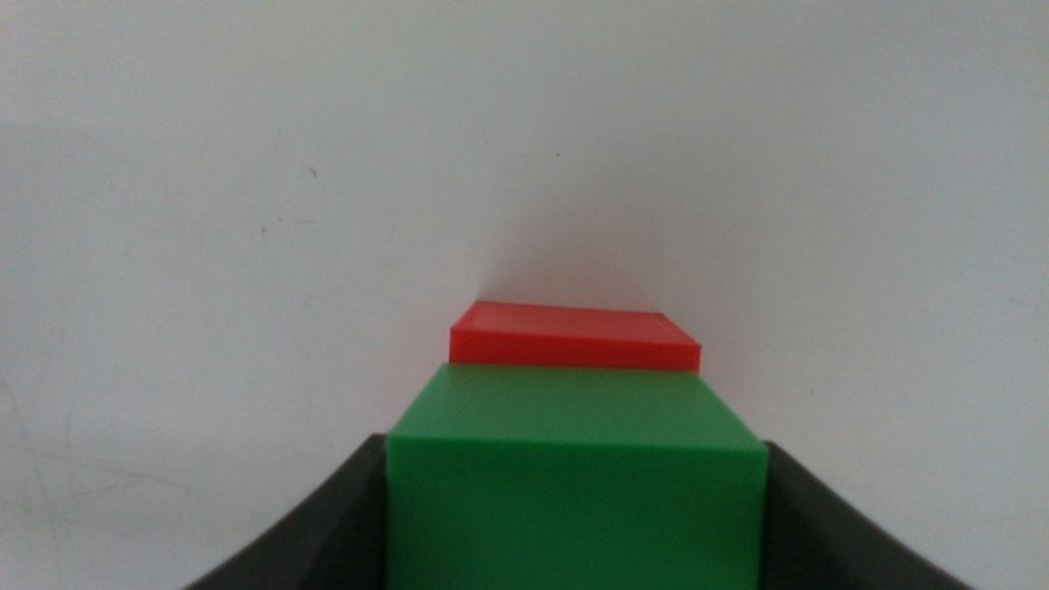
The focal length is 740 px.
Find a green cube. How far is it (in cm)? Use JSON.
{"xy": [577, 474], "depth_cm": 10.5}
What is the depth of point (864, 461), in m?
0.20
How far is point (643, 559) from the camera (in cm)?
10.6
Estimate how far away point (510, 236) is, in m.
0.19
